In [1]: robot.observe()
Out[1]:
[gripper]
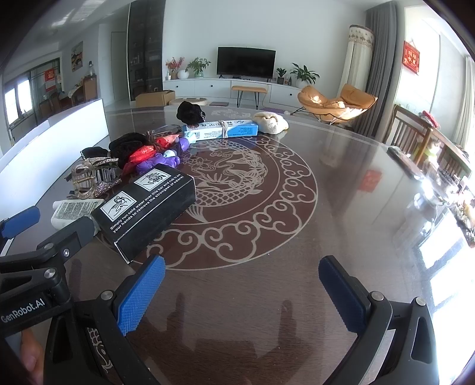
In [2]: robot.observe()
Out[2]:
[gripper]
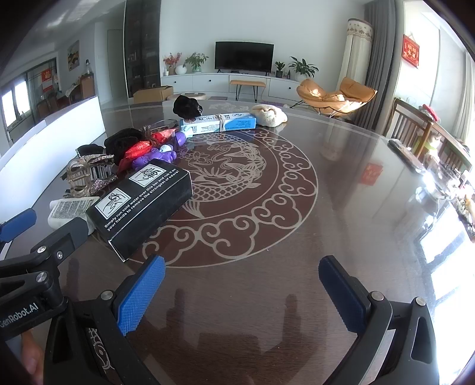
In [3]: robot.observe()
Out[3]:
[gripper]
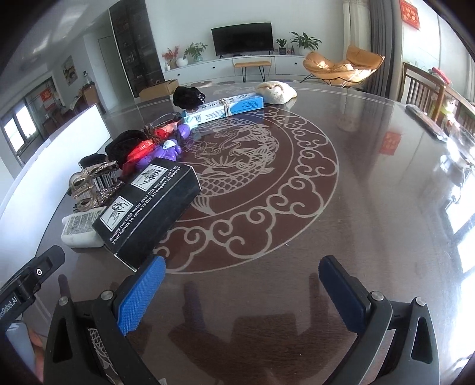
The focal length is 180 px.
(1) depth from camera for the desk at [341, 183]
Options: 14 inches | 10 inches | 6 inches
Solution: 6 inches
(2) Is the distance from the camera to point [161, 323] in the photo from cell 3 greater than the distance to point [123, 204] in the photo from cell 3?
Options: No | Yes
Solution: No
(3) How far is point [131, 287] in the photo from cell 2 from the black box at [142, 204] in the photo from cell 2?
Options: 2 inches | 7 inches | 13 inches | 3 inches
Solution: 3 inches
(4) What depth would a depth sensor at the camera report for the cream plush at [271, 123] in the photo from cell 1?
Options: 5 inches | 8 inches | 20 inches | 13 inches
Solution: 13 inches
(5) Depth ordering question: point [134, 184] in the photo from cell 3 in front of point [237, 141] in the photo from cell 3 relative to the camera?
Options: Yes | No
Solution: Yes
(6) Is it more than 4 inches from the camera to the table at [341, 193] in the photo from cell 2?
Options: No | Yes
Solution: Yes
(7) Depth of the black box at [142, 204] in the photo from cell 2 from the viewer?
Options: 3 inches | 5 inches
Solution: 5 inches
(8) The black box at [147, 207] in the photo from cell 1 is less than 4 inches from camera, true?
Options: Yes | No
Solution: No
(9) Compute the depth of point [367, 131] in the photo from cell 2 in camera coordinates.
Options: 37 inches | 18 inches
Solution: 18 inches
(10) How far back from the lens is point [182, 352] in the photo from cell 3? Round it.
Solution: 4 inches
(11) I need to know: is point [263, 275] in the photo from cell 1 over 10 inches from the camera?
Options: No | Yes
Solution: No
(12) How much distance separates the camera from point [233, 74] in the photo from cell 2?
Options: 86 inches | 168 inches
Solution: 86 inches
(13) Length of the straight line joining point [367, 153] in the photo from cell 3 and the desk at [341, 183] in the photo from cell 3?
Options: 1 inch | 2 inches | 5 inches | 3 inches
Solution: 3 inches
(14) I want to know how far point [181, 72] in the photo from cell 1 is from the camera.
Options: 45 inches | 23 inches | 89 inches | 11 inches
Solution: 89 inches
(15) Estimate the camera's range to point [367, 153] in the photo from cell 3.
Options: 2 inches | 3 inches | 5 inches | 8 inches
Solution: 8 inches
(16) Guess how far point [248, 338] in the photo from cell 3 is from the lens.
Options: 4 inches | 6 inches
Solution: 4 inches
